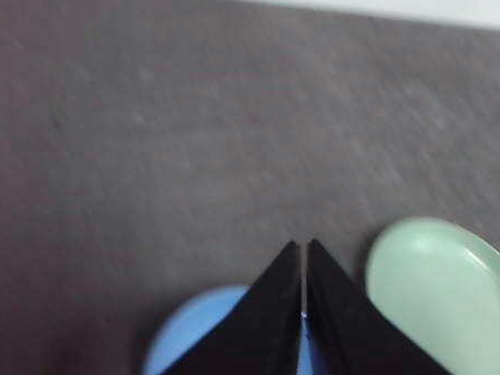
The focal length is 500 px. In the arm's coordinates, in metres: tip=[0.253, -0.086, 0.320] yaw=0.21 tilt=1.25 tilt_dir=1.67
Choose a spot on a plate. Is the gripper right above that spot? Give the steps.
Plate: pixel (457, 306)
Going straight down, the gripper lands: below the image
Offset right in the image ≈ 0.257 m
Offset up in the image ≈ 0.204 m
Image right, in the arm's axes = (cos(yaw), sin(yaw)) = (cos(0.21), sin(0.21)) = (0.978, 0.208)
Image up, in the arm's axes = (-sin(yaw), cos(yaw)) = (-0.208, 0.978)
Move = offset right × image right + offset up × image up = 0.257 × (0.978, 0.208) + 0.204 × (-0.208, 0.978) = (0.209, 0.253) m
New position = tip + move = (0.253, -0.086) + (0.209, 0.253) = (0.462, 0.167) m
Length of the move = √(0.209² + 0.253²) = 0.328 m
Lined up (within 0.02 m)? 0.328 ≥ 0.02, so no
